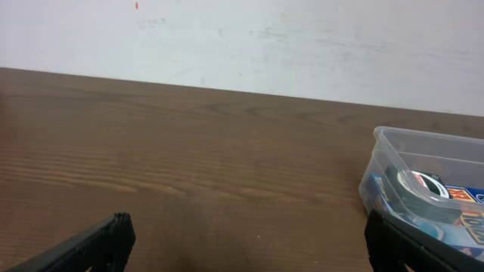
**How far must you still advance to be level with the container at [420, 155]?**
8.6 inches.

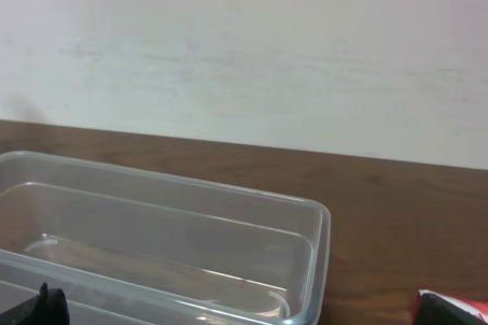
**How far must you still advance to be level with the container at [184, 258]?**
8.5 inches.

